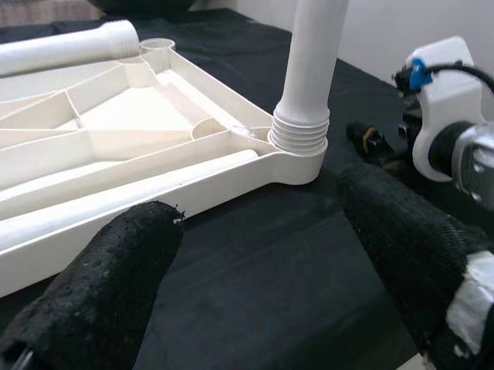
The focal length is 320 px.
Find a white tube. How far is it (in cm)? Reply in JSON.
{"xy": [116, 40], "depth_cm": 39.2}
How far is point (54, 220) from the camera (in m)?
0.183
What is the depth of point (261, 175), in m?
0.247
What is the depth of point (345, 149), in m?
0.308
